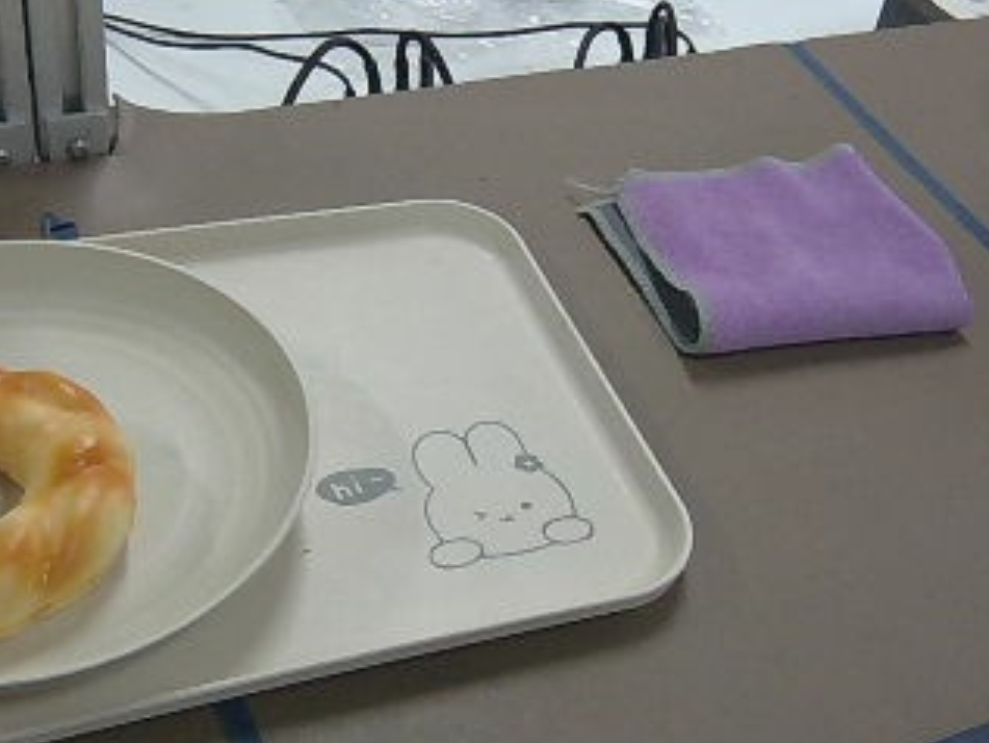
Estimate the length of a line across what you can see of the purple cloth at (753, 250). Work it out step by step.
Actual size ≈ 13.6 cm
Edge pixels: (624, 263), (934, 233)
Size in the image = √((934 - 624)² + (263 - 233)²) = 311 px
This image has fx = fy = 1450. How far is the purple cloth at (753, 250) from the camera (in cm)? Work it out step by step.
Distance = focal length × actual size / size in the image = 1450 × 13.6 / 311 = 63.4 cm
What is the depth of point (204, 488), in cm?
49.0
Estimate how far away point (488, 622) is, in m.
0.464
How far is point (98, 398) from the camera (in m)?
0.486
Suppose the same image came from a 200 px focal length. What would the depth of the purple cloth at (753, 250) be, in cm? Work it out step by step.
Distance = focal length × actual size / size in the image = 200 × 13.6 / 311 = 8.7 cm
